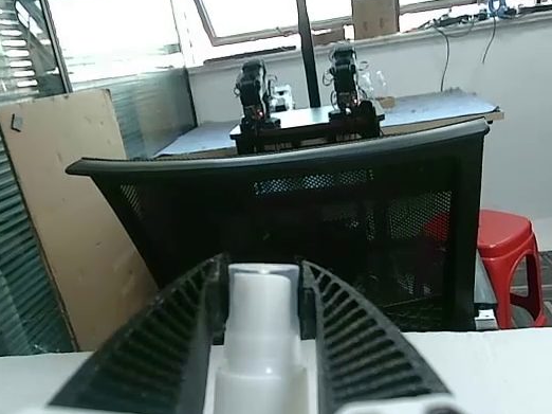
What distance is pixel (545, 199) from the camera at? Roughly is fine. 2.2 metres.
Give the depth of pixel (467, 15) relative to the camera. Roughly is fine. The depth is 2.1 metres.
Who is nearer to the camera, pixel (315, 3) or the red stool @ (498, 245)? Closer: the red stool @ (498, 245)
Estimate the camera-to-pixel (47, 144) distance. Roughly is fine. It's 1.2 metres away.
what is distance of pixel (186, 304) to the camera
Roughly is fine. The depth is 0.1 metres.
